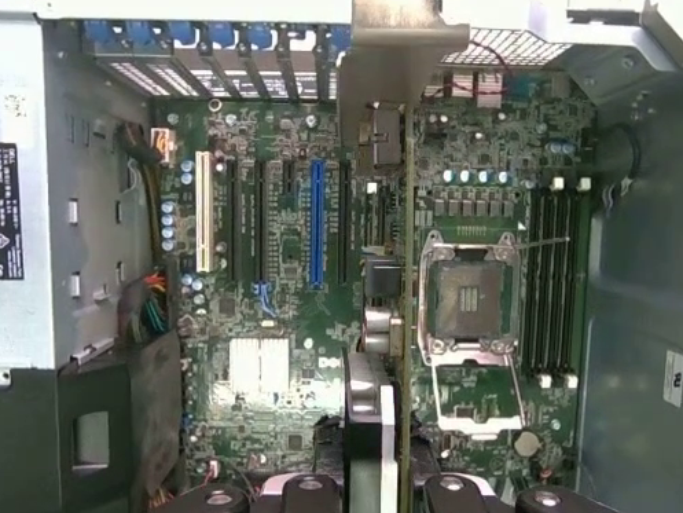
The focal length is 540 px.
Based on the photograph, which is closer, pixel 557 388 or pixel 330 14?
pixel 330 14

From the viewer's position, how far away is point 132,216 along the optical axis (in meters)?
0.363

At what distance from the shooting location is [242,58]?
296 mm

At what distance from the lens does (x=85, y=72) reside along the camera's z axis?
29.2 centimetres

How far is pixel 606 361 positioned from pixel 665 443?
0.282ft

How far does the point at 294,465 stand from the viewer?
16.24 inches

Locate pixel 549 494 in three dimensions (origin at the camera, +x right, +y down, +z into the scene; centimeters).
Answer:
(3.9, 4.5, 9.9)

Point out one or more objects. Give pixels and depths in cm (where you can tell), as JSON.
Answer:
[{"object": "bracket", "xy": [393, 65]}, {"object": "CPU socket", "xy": [469, 300], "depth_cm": 40.6}, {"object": "motherboard", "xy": [261, 367], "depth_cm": 40.3}, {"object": "gpu", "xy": [374, 451], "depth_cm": 12.4}]

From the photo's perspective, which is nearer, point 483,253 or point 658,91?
point 658,91

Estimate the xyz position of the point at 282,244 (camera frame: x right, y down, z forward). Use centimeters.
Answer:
(-4.4, -0.9, 40.1)

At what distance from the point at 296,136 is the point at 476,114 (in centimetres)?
13.3

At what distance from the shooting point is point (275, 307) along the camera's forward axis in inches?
15.89

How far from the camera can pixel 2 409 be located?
0.258 m

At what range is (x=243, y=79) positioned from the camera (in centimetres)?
33.8

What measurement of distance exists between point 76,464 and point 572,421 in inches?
13.76

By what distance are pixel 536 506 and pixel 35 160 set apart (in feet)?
0.831

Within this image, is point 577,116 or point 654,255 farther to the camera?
point 577,116

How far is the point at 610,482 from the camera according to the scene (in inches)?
14.25
